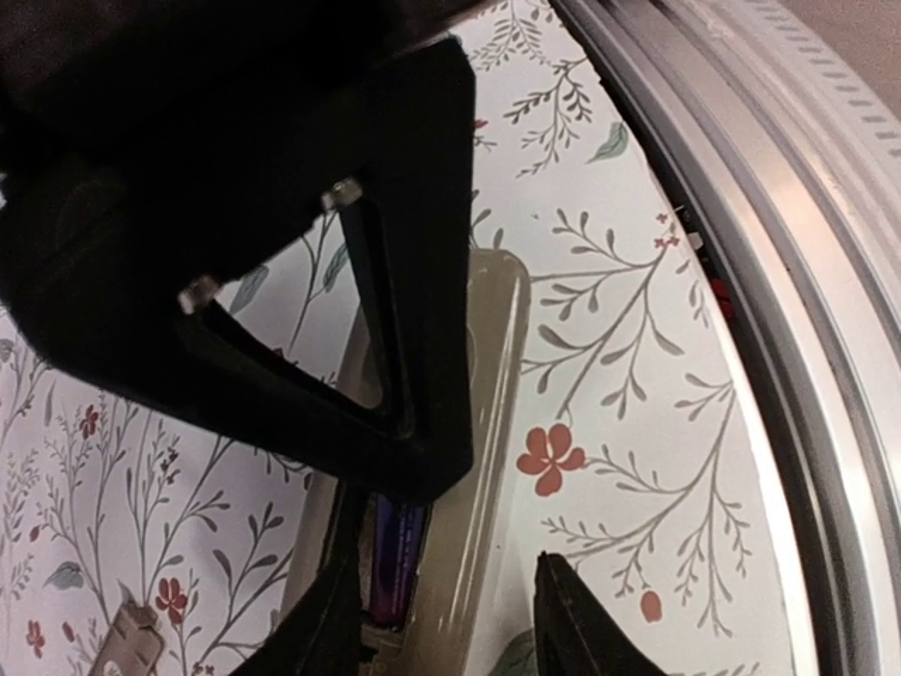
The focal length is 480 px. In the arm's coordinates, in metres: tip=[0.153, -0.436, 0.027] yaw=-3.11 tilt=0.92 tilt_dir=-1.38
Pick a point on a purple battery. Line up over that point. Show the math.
Purple battery: pixel (399, 521)
Where the gripper would land: (450, 573)
Gap right in the picture: about -0.010 m
Gap up in the picture: about 0.011 m
Picture right, in the arm's axes = (cos(yaw), sin(yaw)) = (cos(-3.11), sin(-3.11)) = (-1.000, -0.032)
Picture up, in the arm's axes = (-sin(yaw), cos(yaw)) = (0.032, -1.000)
Move = gap right * picture right + gap up * picture up = -0.010 * (-1.000, -0.032) + 0.011 * (0.032, -1.000) = (0.010, -0.011) m
New position = tip + move = (0.153, -0.436) + (0.010, -0.011) = (0.163, -0.447) m
Distance to move = sqrt(0.010^2 + (-0.011)^2) = 0.015 m
Lined up before the move (within 0.02 m)? 0.015 < 0.02, so yes
